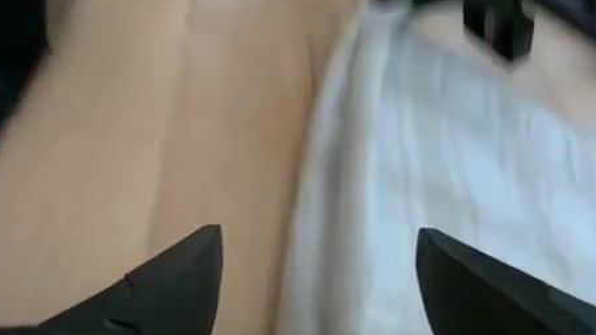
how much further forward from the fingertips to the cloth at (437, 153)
Roughly 12.6 centimetres

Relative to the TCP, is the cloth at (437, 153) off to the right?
Yes

